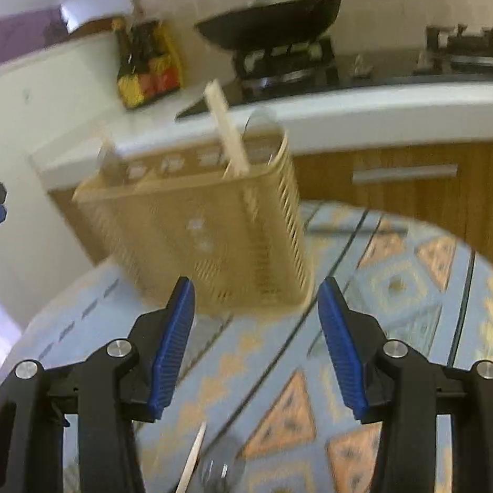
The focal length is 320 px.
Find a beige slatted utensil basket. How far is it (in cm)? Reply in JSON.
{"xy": [174, 212], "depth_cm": 23.1}
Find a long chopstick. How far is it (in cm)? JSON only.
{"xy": [200, 436], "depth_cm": 19.5}
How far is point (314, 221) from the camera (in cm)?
38.1
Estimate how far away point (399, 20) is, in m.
0.732
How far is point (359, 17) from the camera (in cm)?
76.2
